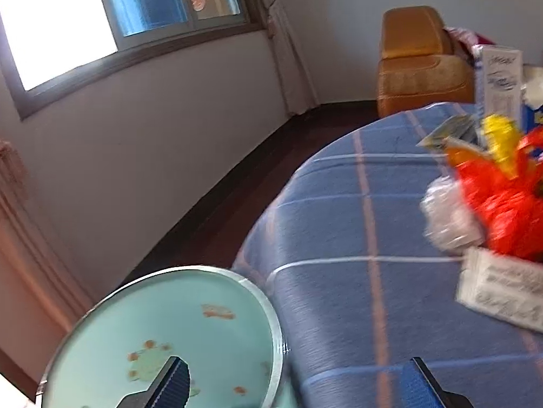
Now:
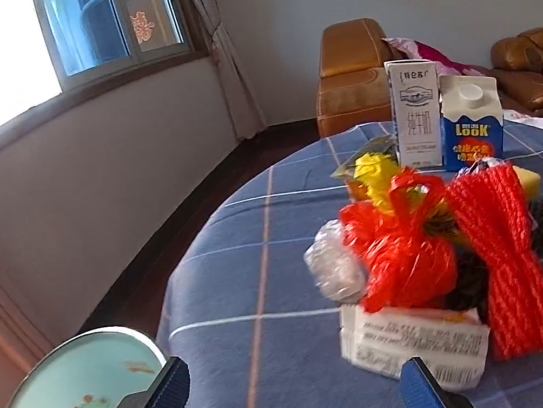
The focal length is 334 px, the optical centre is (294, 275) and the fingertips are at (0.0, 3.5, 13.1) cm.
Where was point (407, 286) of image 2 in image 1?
[526, 235]
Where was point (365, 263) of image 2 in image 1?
[482, 214]
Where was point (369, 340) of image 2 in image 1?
[491, 283]
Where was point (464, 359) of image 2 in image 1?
out of view
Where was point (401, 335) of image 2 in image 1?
[520, 279]
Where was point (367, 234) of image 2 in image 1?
[485, 189]
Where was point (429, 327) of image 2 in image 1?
out of view
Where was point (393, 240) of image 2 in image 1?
[514, 194]
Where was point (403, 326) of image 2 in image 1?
[522, 271]
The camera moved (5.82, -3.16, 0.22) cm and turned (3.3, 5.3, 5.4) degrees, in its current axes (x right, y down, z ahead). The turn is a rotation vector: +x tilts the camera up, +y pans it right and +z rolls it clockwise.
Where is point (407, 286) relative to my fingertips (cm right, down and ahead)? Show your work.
In image 1: (526, 235)
Lens distortion: too large to triangulate
Depth: about 16.9 cm
Right of the camera: about 6.0 cm
Down from the camera: about 0.6 cm
From the fingertips = (right, down, depth) - fingertips = (6.0, 0.6, 16.9) - (0.0, 3.5, 13.1) = (6.0, -2.9, 3.8) cm
Would the fingertips close on that exact spot? no
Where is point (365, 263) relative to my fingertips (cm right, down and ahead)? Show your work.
In image 1: (482, 214)
Lens distortion: too large to triangulate
Depth: about 20.2 cm
Right of the camera = (x - centre x) * depth / focal length = (365 - 294) * 20.2 / 334 = 4.3 cm
Down from the camera = (y - centre y) * depth / focal length = (263 - 275) * 20.2 / 334 = -0.7 cm
From the fingertips = (right, down, depth) - fingertips = (4.3, -0.7, 20.2) - (0.0, 3.5, 13.1) = (4.3, -4.2, 7.1) cm
Would the fingertips close on that exact spot? no
